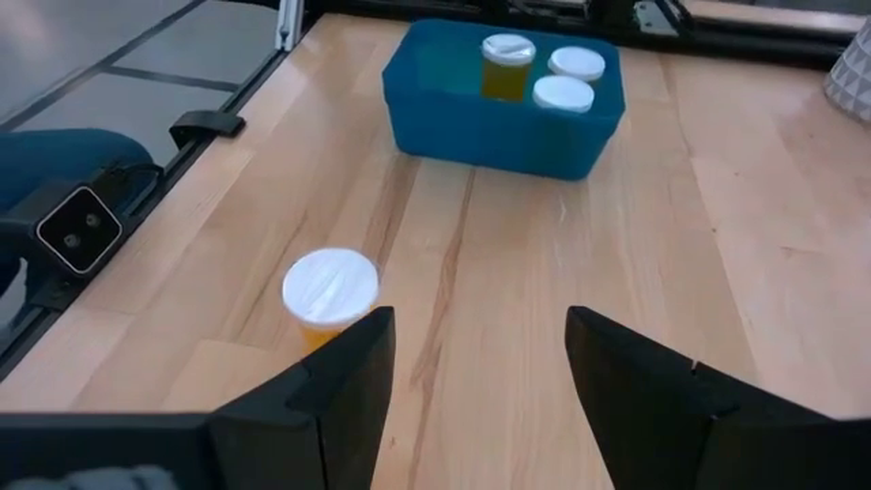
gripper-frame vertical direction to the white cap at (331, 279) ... Down.
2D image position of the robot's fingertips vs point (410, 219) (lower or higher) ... Lower.
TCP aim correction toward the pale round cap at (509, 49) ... Right by 4.9 centimeters; up by 8.2 centimeters.
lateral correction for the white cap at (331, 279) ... Left.
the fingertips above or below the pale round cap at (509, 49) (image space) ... Below.
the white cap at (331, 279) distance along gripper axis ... 9.7 centimeters.
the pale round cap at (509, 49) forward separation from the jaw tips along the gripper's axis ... 30.9 centimeters.
